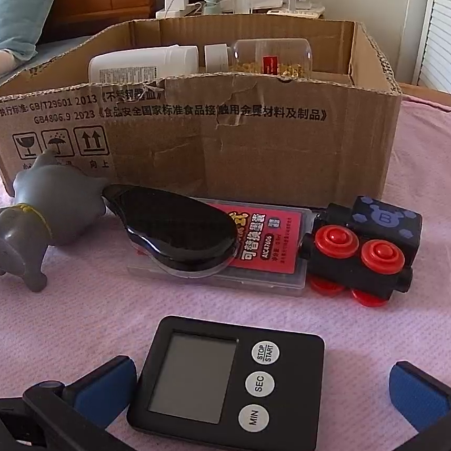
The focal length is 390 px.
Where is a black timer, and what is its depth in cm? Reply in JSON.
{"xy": [234, 387], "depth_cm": 13.9}
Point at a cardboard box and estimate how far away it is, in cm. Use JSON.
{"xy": [223, 135], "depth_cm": 19.1}
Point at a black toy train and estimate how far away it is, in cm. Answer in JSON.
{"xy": [363, 249], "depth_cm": 16.7}
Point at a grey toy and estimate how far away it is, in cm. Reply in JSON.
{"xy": [59, 201], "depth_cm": 18.1}
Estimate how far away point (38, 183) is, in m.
0.18
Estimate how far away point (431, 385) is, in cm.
10.4
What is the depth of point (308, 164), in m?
0.20
